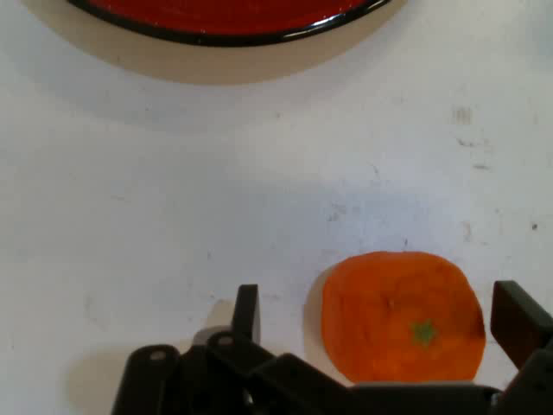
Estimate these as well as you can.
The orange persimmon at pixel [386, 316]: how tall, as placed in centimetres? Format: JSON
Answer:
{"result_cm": 4.7}
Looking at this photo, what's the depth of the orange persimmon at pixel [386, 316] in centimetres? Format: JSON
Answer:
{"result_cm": 19.0}
